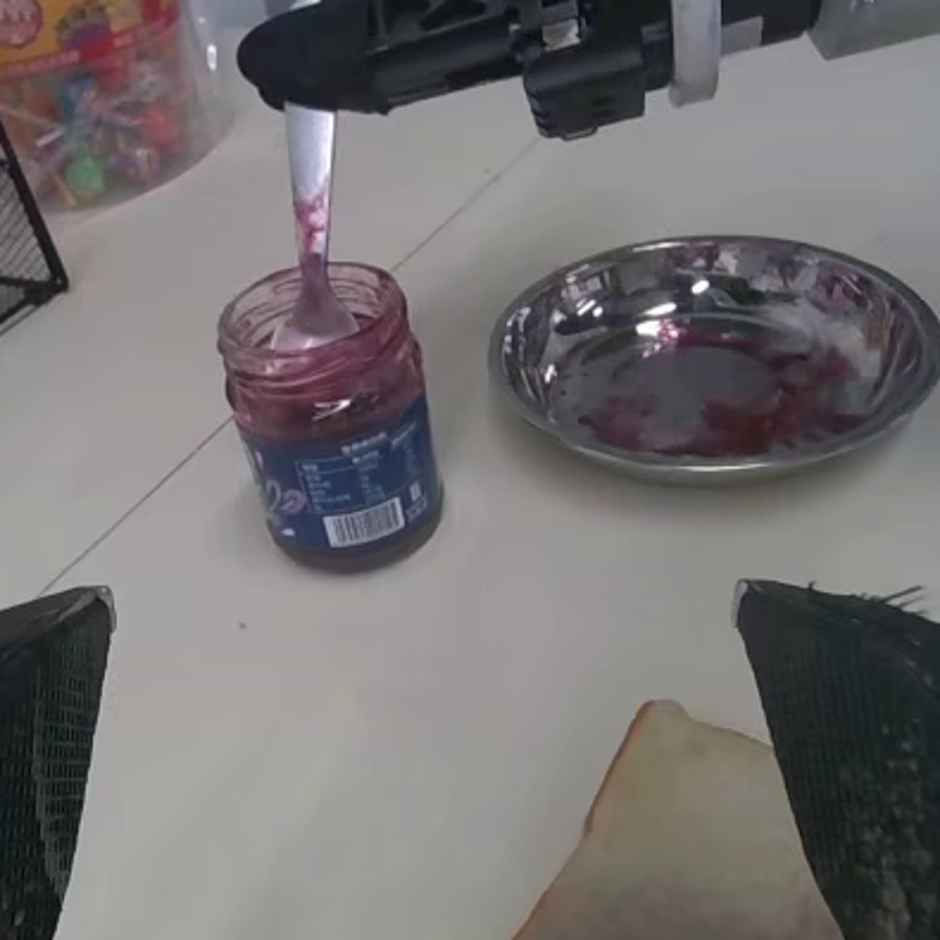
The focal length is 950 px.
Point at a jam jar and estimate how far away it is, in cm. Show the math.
Location: (331, 420)
Edges: (242, 433), (426, 404)
Size in pixels = √((426 − 242)² + (433 − 404)²) = 186 px
Actual size ≈ 5.3 cm
Distance from the camera = focal length × actual size ÷ size in pixels = 950 × 5.3 ÷ 186 = 27.1 cm
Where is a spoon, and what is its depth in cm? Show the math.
Location: (320, 320)
Edges: (316, 345), (327, 112)
Size in pixels = √((327 − 316)² + (345 − 112)²) = 233 px
Actual size ≈ 6.4 cm
Distance from the camera = focal length × actual size ÷ size in pixels = 950 × 6.4 ÷ 233 = 26.1 cm
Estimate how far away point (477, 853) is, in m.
0.223
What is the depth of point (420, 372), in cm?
27.4
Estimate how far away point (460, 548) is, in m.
0.299
